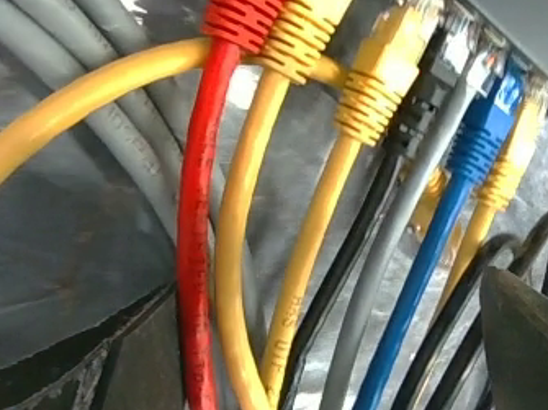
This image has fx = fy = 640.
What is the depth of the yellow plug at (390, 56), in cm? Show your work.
Actual size ~ 1.4 cm
Edges: (364, 42), (417, 72)
Size in pixels = sqrt((417 - 364)**2 + (72 - 42)**2) = 61 px
Depth = focal length * actual size / size in pixels = 640 * 1.4 / 61 = 14.7 cm
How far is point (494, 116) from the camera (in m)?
0.175
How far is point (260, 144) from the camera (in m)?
0.129
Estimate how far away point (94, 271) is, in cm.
13.5
